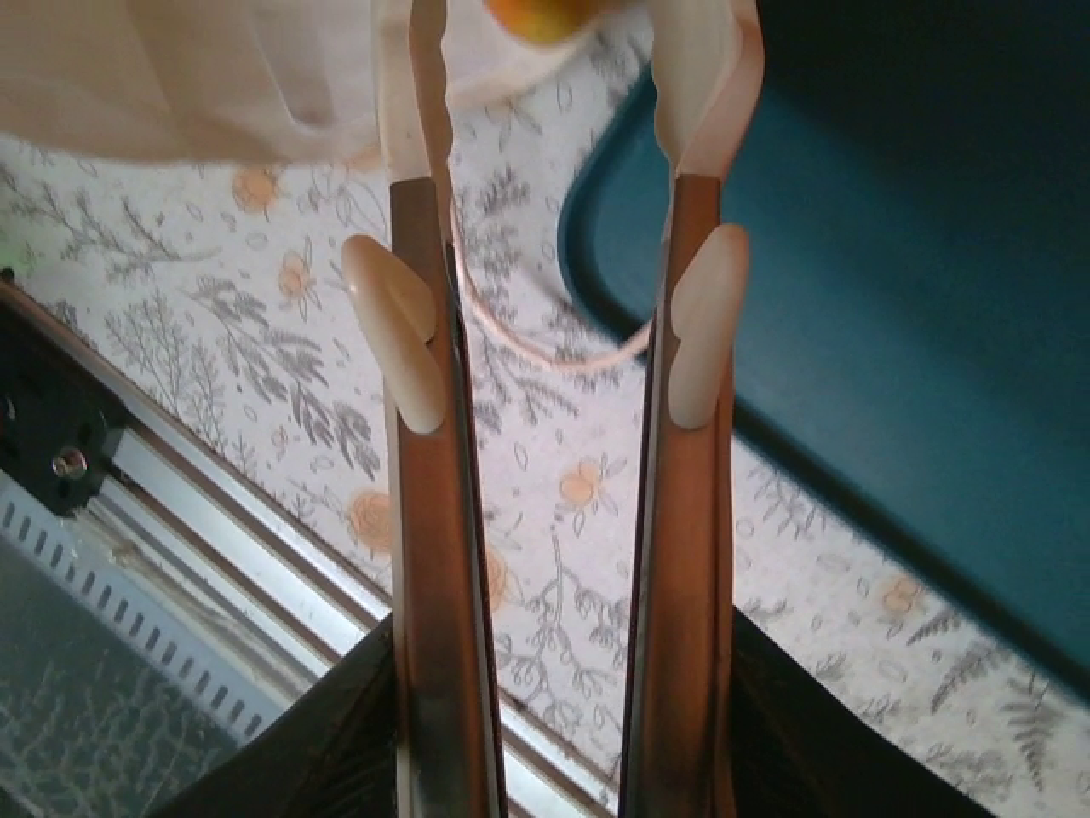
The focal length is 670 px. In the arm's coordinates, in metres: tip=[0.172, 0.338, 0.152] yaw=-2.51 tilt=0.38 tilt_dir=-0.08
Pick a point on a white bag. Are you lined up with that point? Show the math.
White bag: pixel (138, 80)
Going straight down, the gripper lands at: (561, 637)
Offset right in the picture ≈ -0.126 m
Offset up in the picture ≈ 0.100 m
Picture right, in the arm's axes = (cos(yaw), sin(yaw)) = (cos(-2.51), sin(-2.51)) = (-0.807, -0.590)
Picture up, in the arm's axes = (-sin(yaw), cos(yaw)) = (0.590, -0.807)
Move = offset right * picture right + offset up * picture up = -0.126 * (-0.807, -0.590) + 0.100 * (0.590, -0.807) = (0.161, -0.006) m
New position = tip + move = (0.172, 0.338) + (0.161, -0.006) = (0.333, 0.332) m
Length of the move = sqrt(0.161^2 + (-0.006)^2) = 0.161 m
Lined up (within 0.02 m)? 0.161 >= 0.02, so no
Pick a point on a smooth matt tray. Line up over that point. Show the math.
Smooth matt tray: pixel (910, 183)
Going straight down, the gripper lands at: (561, 637)
Offset right in the picture ≈ 0.065 m
Offset up in the picture ≈ 0.074 m
Picture right, in the arm's axes = (cos(yaw), sin(yaw)) = (cos(-2.51), sin(-2.51)) = (-0.807, -0.590)
Picture up, in the arm's axes = (-sin(yaw), cos(yaw)) = (0.590, -0.807)
Move = offset right * picture right + offset up * picture up = 0.065 * (-0.807, -0.590) + 0.074 * (0.590, -0.807) = (-0.009, -0.098) m
New position = tip + move = (0.172, 0.338) + (-0.009, -0.098) = (0.163, 0.240) m
Length of the move = sqrt((-0.009)^2 + (-0.098)^2) = 0.098 m
Lined up before moving (within 0.02 m)? 0.098 >= 0.02, so no
